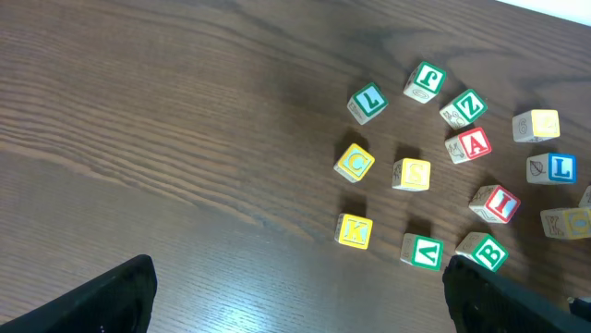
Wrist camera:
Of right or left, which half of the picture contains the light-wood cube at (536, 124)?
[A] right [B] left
A
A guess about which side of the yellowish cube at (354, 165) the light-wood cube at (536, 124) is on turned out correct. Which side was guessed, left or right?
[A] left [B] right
B
